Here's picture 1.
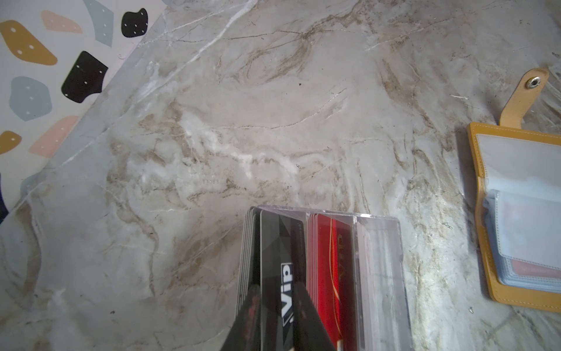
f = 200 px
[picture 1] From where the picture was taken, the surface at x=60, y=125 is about 0.227 m away.
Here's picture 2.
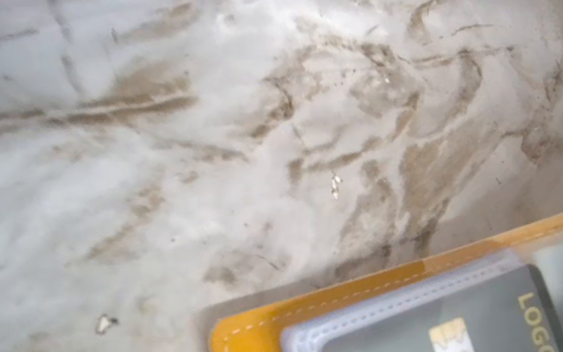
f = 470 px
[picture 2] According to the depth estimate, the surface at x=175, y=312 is 0.100 m from the camera.
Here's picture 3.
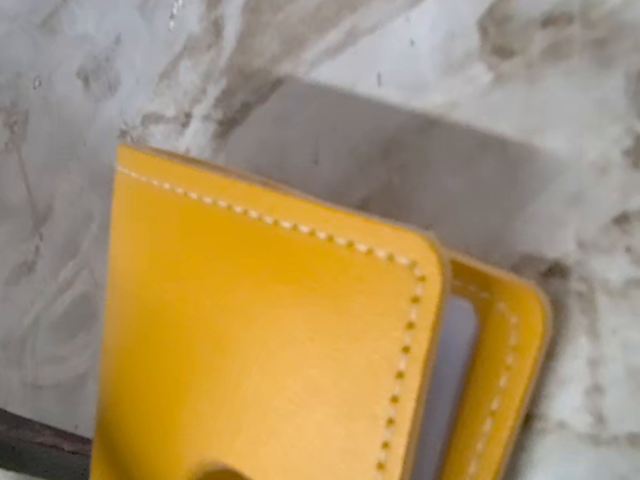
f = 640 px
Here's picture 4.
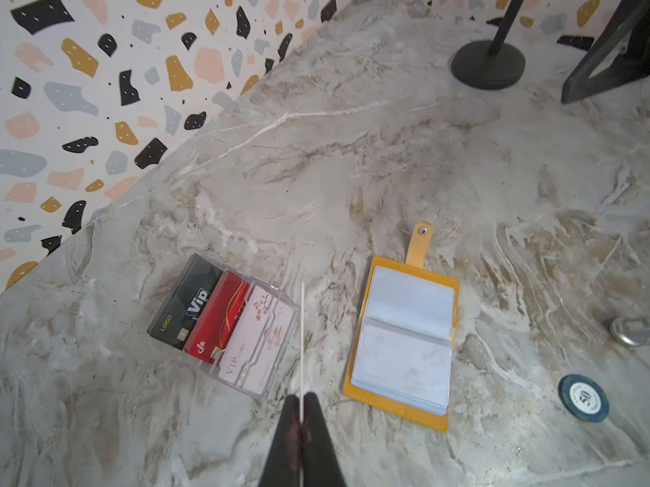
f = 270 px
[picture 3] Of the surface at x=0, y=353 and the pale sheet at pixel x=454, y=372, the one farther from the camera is the surface at x=0, y=353.
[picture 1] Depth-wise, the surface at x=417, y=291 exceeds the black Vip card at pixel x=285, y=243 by 0.044 m.
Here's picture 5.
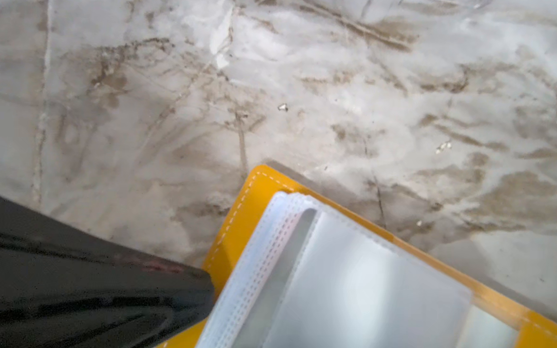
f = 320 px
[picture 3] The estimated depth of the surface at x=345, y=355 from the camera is 0.079 m.
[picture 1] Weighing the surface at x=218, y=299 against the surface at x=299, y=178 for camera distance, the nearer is the surface at x=218, y=299.
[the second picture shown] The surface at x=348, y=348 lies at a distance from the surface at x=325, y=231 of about 0.034 m.
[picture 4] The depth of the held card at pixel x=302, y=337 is 0.314 m.
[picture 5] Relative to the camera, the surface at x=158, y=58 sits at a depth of 0.160 m.
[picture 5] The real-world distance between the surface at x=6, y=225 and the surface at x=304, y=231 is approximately 0.074 m.
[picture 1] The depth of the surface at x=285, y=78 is 0.235 m.
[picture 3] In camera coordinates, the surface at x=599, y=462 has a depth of 0.073 m.
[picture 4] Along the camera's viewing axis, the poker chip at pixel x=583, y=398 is 0.288 m out.
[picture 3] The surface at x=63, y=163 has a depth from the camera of 0.176 m.
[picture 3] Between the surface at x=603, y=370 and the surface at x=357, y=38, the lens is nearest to the surface at x=603, y=370.
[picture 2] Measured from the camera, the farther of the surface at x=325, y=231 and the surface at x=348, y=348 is the surface at x=325, y=231.
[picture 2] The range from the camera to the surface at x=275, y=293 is 0.109 m.
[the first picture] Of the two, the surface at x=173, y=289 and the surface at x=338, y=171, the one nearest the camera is the surface at x=173, y=289.
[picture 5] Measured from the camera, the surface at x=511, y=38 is 0.113 m away.
